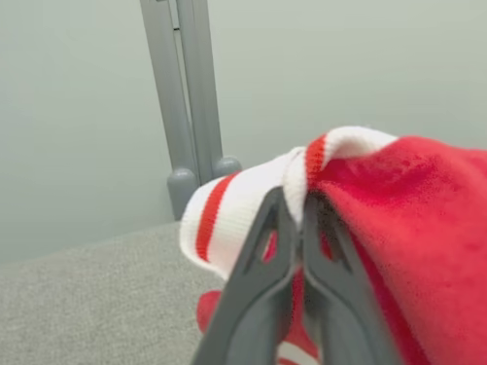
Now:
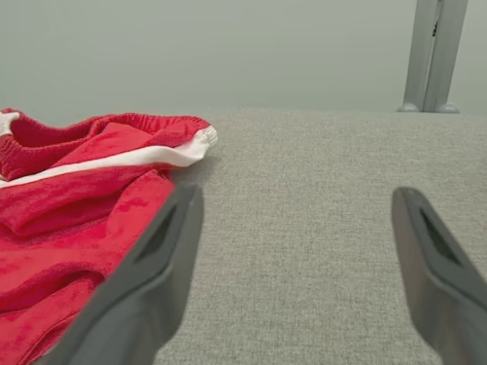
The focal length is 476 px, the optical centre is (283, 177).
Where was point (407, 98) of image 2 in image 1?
[176, 163]
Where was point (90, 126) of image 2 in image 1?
out of view
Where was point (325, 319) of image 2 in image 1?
out of view
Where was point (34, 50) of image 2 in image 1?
out of view
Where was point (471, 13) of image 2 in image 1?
[219, 52]
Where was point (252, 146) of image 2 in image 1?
out of view
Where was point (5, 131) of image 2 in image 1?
out of view
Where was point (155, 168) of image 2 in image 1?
out of view
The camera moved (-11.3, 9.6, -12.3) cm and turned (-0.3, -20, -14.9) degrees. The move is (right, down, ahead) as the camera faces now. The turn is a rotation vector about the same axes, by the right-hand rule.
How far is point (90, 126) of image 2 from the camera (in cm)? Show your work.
In image 1: out of view, so can't triangulate
Estimated depth: about 35.3 cm
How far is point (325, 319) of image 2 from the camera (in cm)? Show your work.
In image 1: out of view, so can't triangulate
Estimated depth: about 23.7 cm
